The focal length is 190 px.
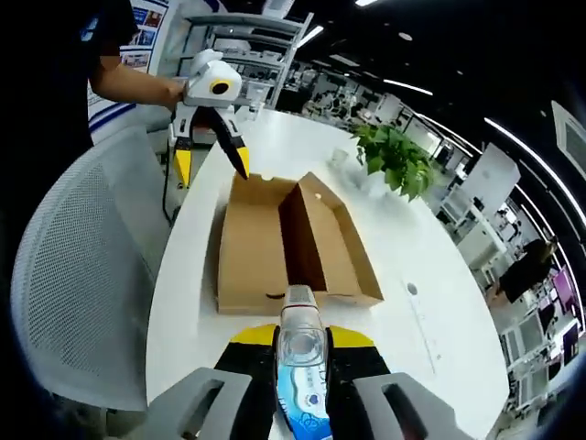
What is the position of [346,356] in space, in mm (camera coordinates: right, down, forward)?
(20, 53, 73)

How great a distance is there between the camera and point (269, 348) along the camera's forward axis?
0.256 feet

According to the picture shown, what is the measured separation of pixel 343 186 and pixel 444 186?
4.778m

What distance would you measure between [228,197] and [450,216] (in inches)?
129.75

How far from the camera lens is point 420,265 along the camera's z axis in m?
0.560

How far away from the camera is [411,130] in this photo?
15.346ft

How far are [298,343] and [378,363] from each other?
4.8cm

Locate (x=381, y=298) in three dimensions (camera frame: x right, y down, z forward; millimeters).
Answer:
(161, 126, 353)

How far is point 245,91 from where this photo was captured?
1743mm

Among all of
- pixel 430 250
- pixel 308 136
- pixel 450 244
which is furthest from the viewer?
pixel 308 136

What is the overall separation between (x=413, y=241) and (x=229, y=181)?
2.177ft

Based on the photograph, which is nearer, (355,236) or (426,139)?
(355,236)

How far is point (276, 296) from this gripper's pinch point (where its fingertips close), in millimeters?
132

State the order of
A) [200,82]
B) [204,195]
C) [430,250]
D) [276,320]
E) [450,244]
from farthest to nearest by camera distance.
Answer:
[450,244]
[430,250]
[204,195]
[276,320]
[200,82]

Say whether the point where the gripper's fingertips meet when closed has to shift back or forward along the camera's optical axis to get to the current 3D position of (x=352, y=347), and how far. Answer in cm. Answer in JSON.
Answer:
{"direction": "back", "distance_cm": 4.9}

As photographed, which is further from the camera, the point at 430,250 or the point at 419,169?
the point at 430,250

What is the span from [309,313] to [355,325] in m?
0.273

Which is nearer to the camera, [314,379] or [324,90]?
[314,379]

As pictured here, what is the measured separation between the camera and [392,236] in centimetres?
61.1

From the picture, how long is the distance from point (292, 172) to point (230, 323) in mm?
542

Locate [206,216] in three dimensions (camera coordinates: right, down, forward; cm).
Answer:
(-21.5, -4.3, 40.1)

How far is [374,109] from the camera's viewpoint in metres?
4.905

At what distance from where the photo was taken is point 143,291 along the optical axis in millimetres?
240

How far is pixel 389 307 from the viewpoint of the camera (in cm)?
39.9

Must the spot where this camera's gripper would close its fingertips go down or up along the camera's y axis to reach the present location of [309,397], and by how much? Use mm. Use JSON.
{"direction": "down", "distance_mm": 166}

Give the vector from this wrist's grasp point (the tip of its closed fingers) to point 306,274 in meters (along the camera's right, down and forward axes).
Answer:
(-0.003, 0.013, 0.208)

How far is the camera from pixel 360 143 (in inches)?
25.56
